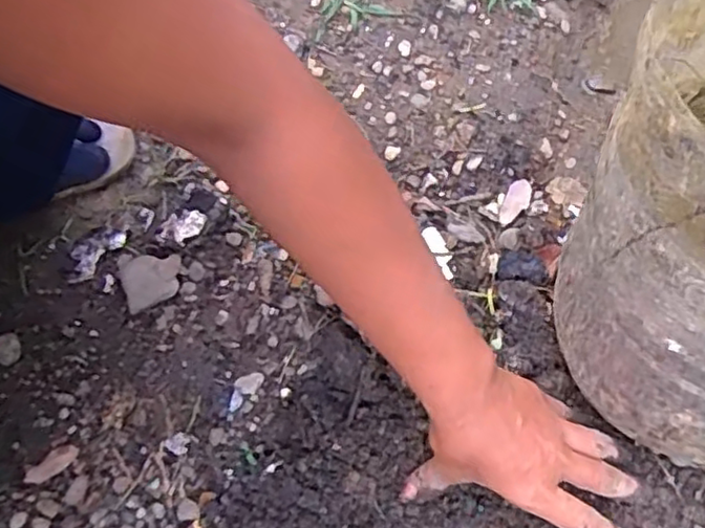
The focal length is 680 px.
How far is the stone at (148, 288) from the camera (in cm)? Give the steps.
Edges: (116, 274), (178, 274)
Actual span ≈ 4.6 cm
Span in the image = 178 - 116 = 62 px
Depth = focal length × actual span / span in the image = 680 × 4.6 / 62 = 50.5 cm
